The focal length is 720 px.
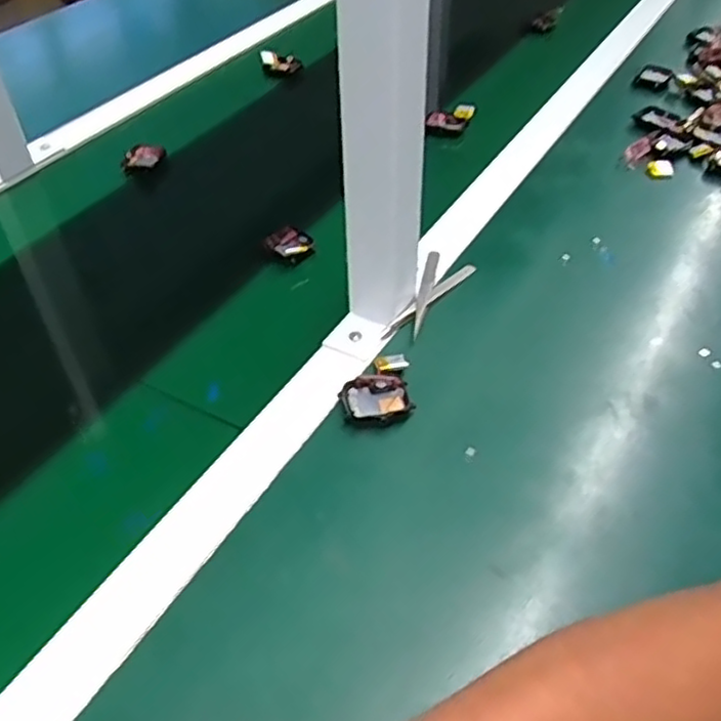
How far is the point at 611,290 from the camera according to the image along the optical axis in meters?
0.577

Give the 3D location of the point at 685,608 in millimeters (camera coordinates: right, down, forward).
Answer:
(144, 110, 318)

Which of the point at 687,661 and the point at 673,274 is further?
the point at 673,274

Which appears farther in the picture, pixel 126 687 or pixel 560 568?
pixel 560 568

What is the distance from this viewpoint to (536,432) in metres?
0.480

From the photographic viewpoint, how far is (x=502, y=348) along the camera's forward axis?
540 mm

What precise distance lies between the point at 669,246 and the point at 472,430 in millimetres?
266

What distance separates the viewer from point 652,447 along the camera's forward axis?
46.5 centimetres

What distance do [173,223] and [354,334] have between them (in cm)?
30.6

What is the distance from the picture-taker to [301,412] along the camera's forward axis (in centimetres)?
48.8

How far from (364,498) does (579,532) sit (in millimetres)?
129

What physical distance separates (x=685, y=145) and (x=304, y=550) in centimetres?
54.4

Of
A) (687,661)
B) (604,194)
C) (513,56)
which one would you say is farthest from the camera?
(513,56)

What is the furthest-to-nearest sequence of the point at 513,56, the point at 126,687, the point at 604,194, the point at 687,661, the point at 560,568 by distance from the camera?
the point at 513,56
the point at 604,194
the point at 560,568
the point at 126,687
the point at 687,661

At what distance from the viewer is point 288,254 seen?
1.980 ft

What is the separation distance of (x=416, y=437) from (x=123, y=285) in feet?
1.563

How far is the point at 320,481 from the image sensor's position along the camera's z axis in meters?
0.452

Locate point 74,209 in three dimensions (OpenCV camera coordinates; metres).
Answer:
(-0.305, -0.161, 0.772)

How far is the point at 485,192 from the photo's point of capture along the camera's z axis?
111.3 centimetres

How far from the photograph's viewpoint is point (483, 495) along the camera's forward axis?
445mm

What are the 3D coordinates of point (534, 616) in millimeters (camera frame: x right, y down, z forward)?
(94, 138, 388)

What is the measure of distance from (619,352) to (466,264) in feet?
0.472

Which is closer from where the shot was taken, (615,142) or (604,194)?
(604,194)
